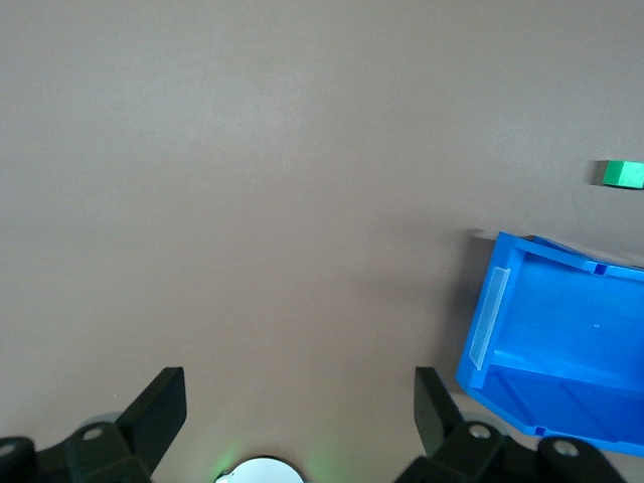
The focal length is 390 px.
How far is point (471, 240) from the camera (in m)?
0.602
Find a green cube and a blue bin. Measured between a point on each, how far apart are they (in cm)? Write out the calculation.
Green cube: pixel (622, 173), depth ≈ 54.0 cm
Blue bin: pixel (553, 357), depth ≈ 63.2 cm
Gap across the image ≈ 28.7 cm
Depth gap = 63.2 - 54.0 = 9.2 cm
Distance = √(gap across the image² + depth gap²) = √(28.7² + 9.2²) = 30.1 cm
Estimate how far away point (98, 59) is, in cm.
57.2
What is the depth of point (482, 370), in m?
0.567
